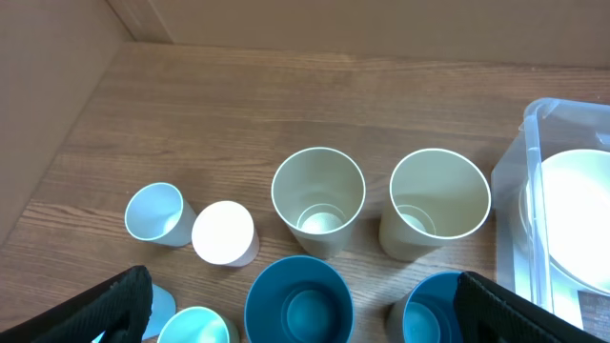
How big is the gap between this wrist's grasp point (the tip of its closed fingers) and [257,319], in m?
0.212

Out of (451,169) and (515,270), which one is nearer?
(451,169)

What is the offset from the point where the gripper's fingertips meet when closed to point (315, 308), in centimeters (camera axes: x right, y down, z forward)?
(1.3, 13.7, 29.4)

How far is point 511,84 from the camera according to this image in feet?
1.750

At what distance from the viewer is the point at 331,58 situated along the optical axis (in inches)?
23.47

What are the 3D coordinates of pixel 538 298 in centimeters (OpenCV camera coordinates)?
(20.6, 11.2, 27.3)

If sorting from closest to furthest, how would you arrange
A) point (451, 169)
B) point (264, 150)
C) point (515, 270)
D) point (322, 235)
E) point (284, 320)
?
point (322, 235) → point (451, 169) → point (284, 320) → point (515, 270) → point (264, 150)

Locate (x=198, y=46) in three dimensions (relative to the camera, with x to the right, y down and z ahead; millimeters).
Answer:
(-225, -265, 645)

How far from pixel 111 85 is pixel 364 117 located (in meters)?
0.506

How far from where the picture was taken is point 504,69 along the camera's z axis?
0.549 meters

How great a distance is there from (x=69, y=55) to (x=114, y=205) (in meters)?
0.295

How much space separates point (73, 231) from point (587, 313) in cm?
71.8

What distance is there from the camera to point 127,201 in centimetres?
49.6

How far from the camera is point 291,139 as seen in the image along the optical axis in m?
0.522

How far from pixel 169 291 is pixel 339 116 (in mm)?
376

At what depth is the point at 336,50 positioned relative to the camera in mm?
598

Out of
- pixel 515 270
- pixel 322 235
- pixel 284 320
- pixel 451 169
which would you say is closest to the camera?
pixel 322 235

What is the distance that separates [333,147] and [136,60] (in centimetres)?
46.3

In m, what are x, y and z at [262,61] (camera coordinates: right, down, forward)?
(-0.086, -0.219, 0.608)

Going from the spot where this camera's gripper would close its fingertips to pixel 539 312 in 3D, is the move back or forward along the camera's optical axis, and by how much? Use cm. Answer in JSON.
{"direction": "back", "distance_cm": 2.8}

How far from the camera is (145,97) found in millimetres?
594

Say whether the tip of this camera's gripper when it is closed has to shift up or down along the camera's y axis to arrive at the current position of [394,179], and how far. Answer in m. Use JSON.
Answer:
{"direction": "up", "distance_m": 0.027}

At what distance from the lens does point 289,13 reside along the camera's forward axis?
0.543 metres

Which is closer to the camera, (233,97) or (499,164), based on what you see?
(499,164)

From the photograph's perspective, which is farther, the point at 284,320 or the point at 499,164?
the point at 499,164

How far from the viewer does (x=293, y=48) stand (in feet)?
2.007
